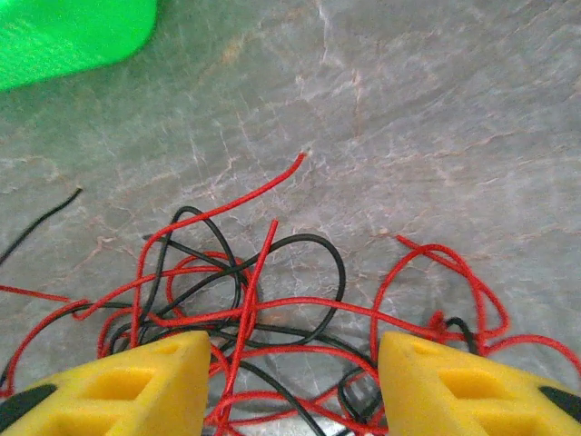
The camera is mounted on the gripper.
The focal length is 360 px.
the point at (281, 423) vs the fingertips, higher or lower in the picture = lower
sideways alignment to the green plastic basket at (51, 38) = 0.136 meters to the left
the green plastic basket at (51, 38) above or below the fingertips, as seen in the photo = above
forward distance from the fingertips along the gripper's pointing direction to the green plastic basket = 0.150 meters
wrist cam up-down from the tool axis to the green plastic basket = 0.075 meters up
